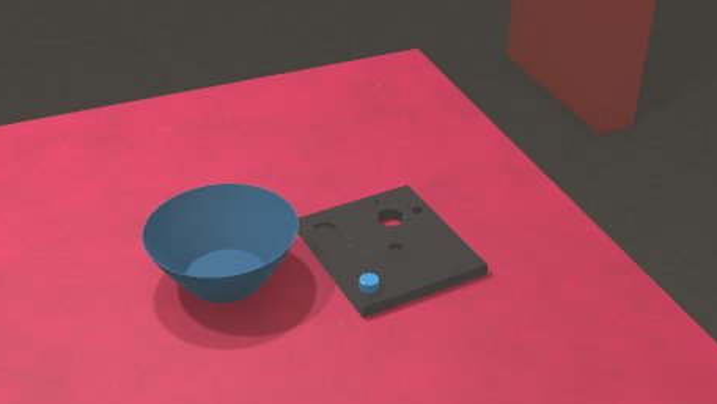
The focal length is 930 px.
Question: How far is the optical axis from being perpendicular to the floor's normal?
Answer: about 35°

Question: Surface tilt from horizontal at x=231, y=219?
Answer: about 59°

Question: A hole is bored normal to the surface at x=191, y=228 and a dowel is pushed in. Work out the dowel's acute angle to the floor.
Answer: about 31°

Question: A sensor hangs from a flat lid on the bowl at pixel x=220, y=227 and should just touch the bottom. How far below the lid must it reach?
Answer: about 2in

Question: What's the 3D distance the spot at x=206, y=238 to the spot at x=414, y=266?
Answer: about 7in

